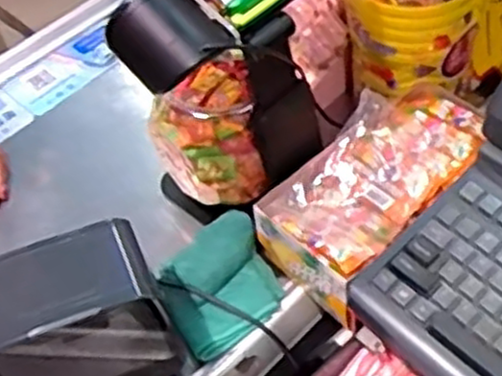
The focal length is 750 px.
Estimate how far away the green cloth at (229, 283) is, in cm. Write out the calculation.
Opposite edges: (200, 230), (258, 326)
Physical span ≈ 10.8 cm
Span in pixels = √((258 - 200)² + (326 - 230)²) = 112 px
Distance from the camera = focal length · physical span / span in pixels = 750 · 10.8 / 112 = 72.3 cm
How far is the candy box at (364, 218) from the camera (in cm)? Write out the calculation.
Opposite edges: (439, 87), (295, 281)
Physical span ≈ 23.2 cm
Span in pixels = √((439 - 295)² + (281 - 87)²) = 242 px
Distance from the camera = focal length · physical span / span in pixels = 750 · 23.2 / 242 = 71.9 cm
